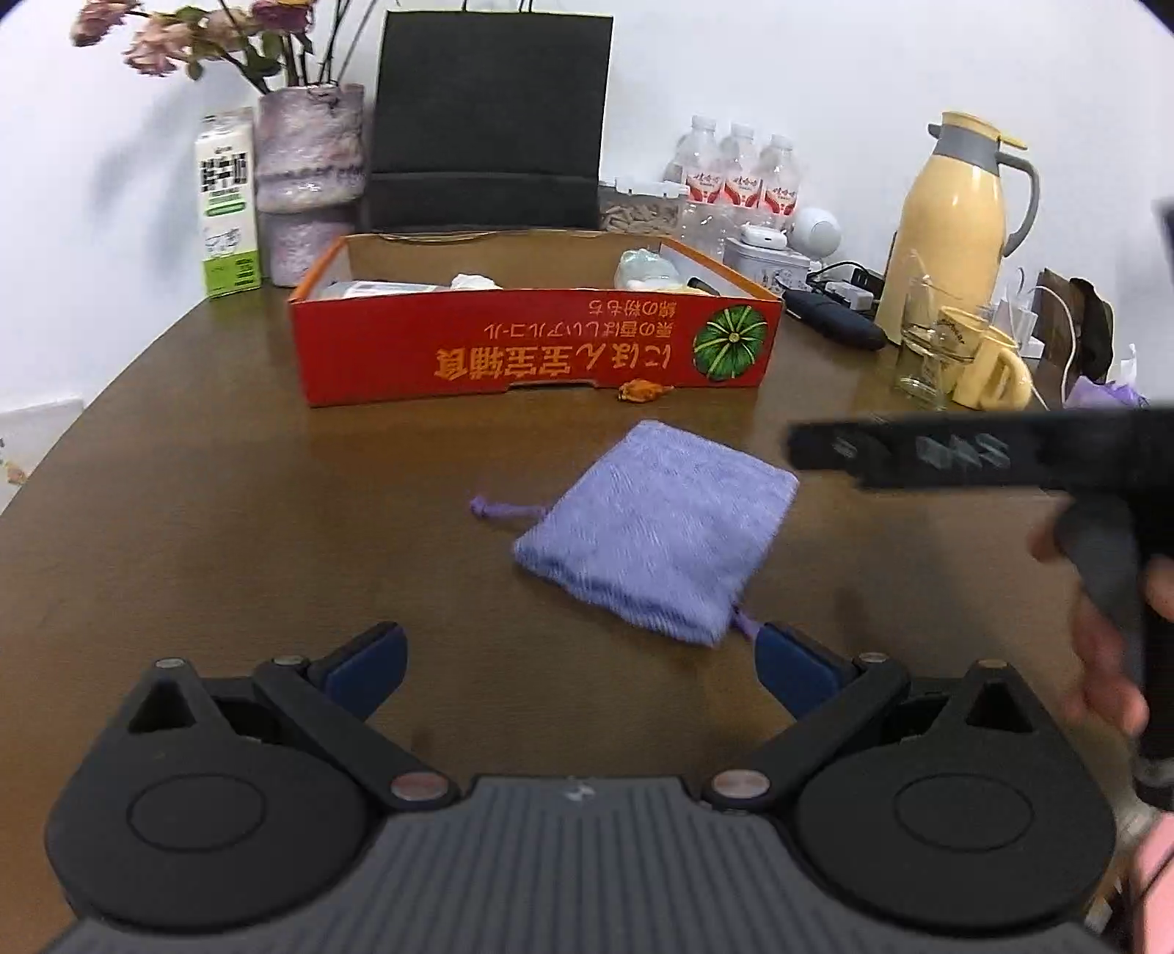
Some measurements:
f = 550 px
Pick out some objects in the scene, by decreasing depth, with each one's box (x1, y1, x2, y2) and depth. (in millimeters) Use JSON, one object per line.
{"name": "plastic water bottle", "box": [754, 134, 801, 229], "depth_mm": 641}
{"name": "plastic water bottle", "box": [719, 123, 762, 210], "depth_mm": 634}
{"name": "plastic water bottle", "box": [672, 115, 724, 203], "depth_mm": 617}
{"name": "black paper bag", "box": [367, 11, 612, 231], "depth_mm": 484}
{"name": "white plastic bag", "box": [613, 249, 684, 291], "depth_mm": 469}
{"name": "yellow thermos jug", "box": [876, 112, 1040, 343], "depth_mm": 455}
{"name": "flower vase", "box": [255, 84, 365, 287], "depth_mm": 449}
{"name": "green white carton", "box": [195, 109, 261, 296], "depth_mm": 430}
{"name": "clear drinking glass", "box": [894, 277, 989, 409], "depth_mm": 420}
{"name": "yellow mug", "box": [952, 327, 1032, 411], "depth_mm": 403}
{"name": "orange wrapped candy", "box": [619, 379, 674, 403], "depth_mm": 348}
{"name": "red cardboard box", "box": [290, 230, 781, 406], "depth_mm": 319}
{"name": "purple cloth", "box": [514, 420, 798, 645], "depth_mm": 237}

